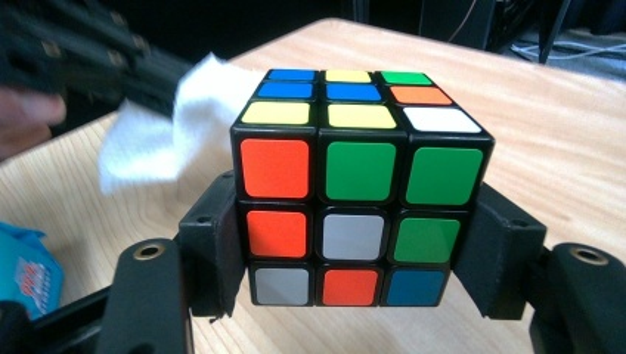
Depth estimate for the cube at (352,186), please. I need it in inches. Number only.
2.9
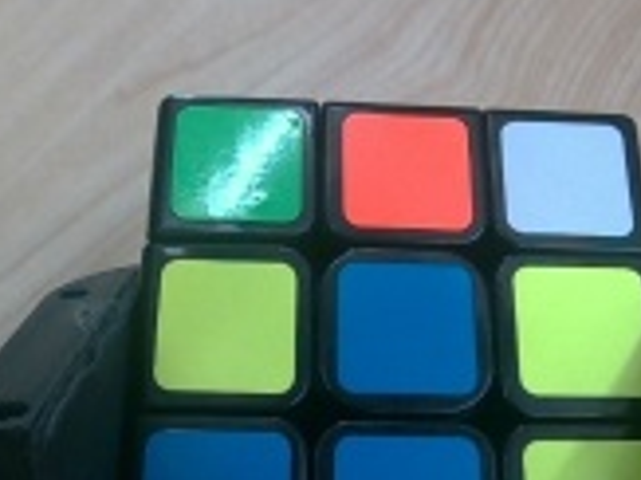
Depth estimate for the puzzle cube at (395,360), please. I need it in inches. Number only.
3.3
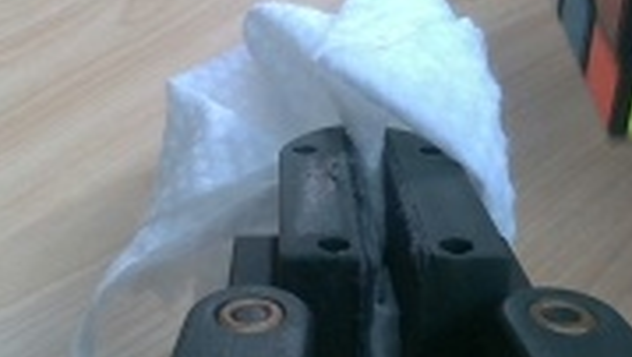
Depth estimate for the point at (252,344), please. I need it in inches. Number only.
2.6
